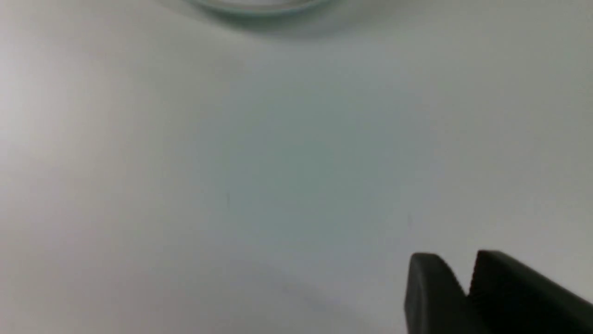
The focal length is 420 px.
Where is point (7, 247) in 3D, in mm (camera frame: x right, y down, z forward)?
(-176, 43, 249)

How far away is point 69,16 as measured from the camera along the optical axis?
0.280 meters

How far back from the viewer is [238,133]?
10.49 inches

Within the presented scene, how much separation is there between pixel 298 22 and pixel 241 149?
9.6cm

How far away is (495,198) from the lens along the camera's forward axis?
0.264m

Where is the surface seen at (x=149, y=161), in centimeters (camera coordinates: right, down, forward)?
(-9.7, -0.8, 26.1)

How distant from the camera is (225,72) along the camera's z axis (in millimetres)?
275

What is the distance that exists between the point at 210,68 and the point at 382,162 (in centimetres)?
12.7

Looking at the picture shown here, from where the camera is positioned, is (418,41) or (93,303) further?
(418,41)

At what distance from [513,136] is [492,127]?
14 millimetres

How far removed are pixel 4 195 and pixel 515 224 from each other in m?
0.313

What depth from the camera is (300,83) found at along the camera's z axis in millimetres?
275

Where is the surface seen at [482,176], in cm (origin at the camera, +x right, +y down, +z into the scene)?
(11.2, 0.1, 26.6)

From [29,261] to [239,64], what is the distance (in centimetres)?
17.4

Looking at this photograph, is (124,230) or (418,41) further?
(418,41)

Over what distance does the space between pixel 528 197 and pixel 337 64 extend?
14.8 centimetres

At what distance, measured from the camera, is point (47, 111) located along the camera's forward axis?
0.873 ft

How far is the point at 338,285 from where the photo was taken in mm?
250

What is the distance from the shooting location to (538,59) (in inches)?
11.20

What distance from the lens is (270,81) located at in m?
0.274
